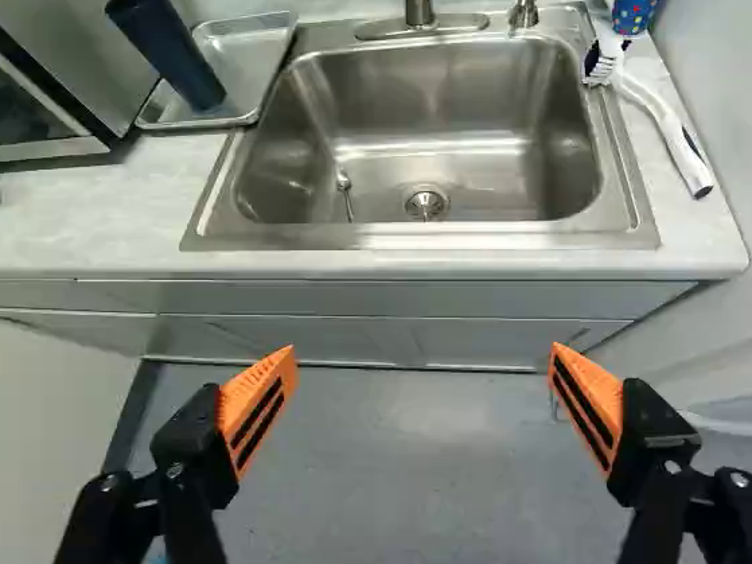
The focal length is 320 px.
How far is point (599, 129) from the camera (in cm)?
46.9
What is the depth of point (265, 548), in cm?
101.2
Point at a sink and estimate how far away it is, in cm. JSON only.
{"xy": [436, 105], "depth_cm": 70.6}
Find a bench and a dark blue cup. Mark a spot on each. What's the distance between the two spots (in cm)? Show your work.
Bench: pixel (98, 220), depth: about 50.0 cm
Dark blue cup: pixel (166, 45), depth: about 47.9 cm
Offset across the image: about 28.9 cm
Depth offset = 50.0 - 47.9 = 2.1 cm
Total distance = sqrt(offset across the image^2 + depth offset^2) = sqrt(28.9^2 + 2.1^2) = 29.0 cm
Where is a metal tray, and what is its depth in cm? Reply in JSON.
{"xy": [269, 65], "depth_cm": 62.2}
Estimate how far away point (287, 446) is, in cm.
113.0
